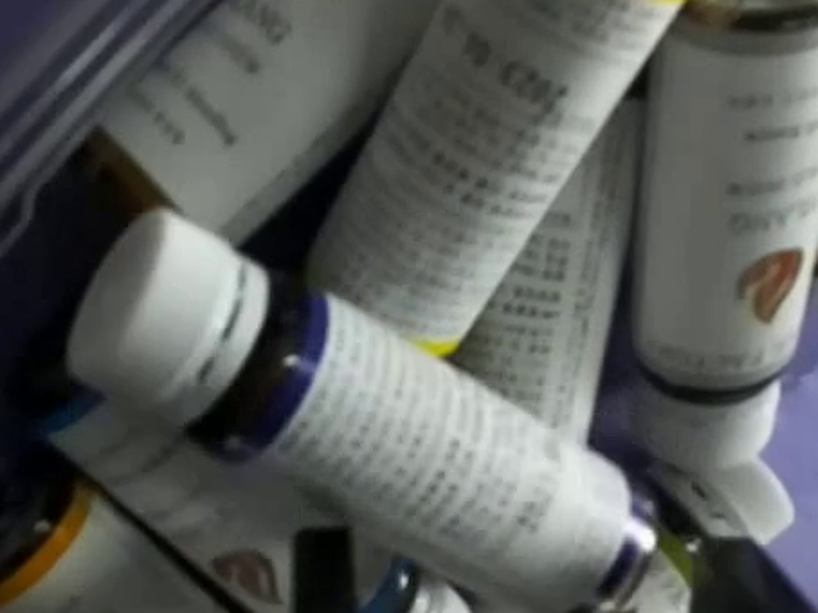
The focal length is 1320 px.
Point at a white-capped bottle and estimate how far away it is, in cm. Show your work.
Pixel: (242, 356)
Endpoints: (327, 501), (410, 347)
Apparent size = sqrt((410 - 327)**2 + (501 - 347)**2) = 175 px
Real size ~ 2.1 cm
Distance = focal length * real size / apparent size = 1320 * 2.1 / 175 = 15.8 cm
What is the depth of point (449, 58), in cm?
14.1
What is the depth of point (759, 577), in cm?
15.2
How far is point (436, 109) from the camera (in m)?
0.145
